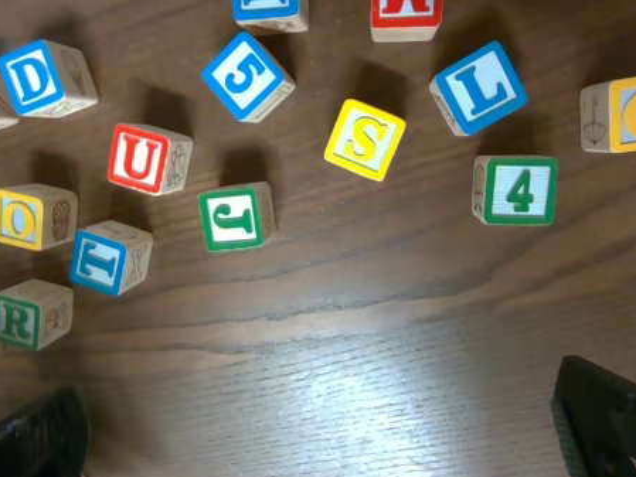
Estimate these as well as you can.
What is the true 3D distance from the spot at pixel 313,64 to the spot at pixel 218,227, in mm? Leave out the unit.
96
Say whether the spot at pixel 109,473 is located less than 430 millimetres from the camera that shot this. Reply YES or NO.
YES
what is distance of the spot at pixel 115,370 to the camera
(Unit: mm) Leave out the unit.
290
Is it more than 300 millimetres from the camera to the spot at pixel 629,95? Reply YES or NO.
NO
